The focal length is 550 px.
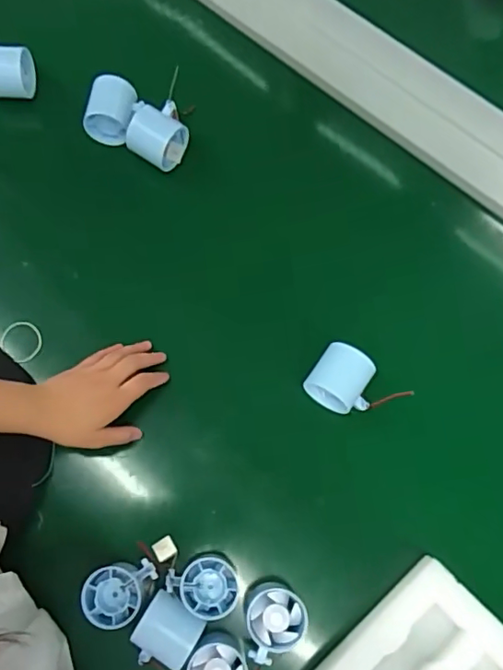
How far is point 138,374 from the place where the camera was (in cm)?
55.0

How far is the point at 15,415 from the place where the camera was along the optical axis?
474 mm

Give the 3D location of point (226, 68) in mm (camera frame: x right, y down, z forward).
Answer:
(-60, -502, 1135)

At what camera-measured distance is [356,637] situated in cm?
50.5

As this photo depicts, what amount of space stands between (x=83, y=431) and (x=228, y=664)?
25.1cm

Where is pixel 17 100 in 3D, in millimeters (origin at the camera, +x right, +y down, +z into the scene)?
(-295, -284, 692)

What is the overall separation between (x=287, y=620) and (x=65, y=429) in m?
0.269

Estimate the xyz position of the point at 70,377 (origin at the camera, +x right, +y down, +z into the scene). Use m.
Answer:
(-0.182, 0.044, 0.528)

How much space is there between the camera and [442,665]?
1.615 ft

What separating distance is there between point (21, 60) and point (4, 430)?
1.500 ft

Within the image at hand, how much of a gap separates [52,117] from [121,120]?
0.305 feet

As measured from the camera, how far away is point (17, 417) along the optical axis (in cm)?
47.5

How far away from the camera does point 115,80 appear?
0.659 meters

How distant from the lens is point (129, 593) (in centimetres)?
48.7

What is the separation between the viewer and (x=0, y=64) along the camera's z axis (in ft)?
2.174

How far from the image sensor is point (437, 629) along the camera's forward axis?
508 millimetres

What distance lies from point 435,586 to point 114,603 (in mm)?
300

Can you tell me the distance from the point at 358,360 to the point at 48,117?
480mm
